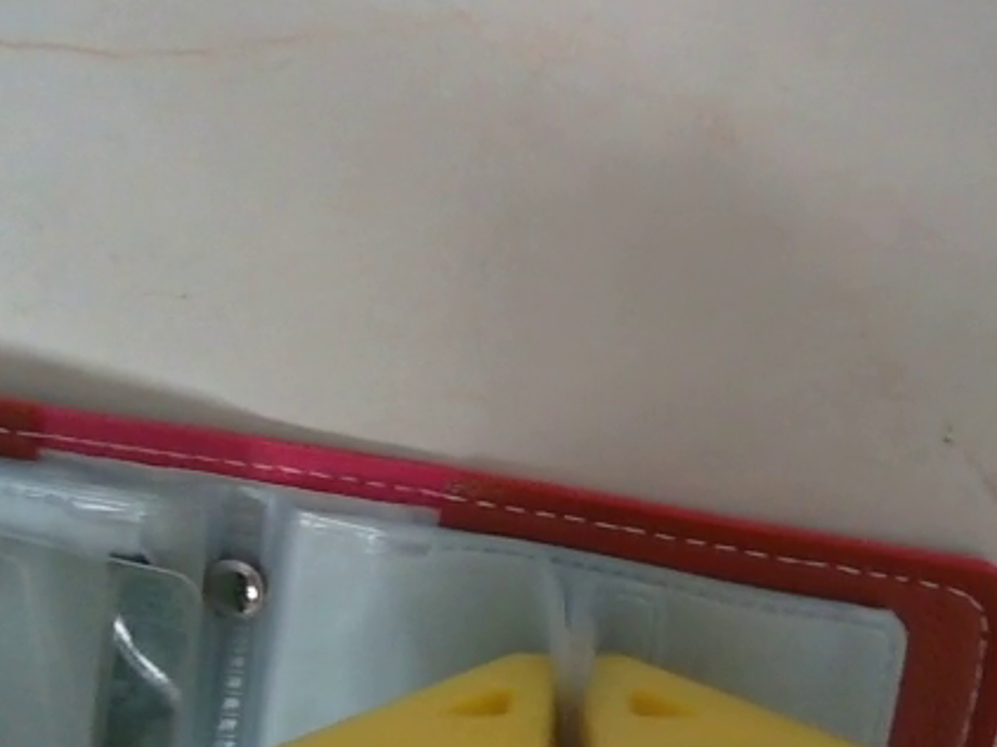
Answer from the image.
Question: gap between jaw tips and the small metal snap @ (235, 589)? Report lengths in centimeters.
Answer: 3.6 cm

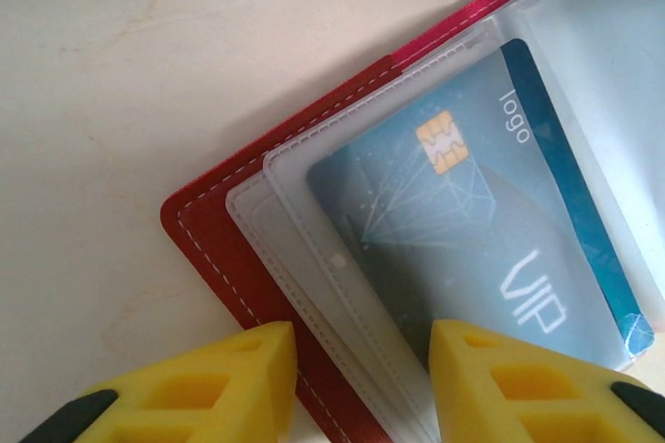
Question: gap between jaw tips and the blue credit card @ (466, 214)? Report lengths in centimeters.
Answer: 3.5 cm

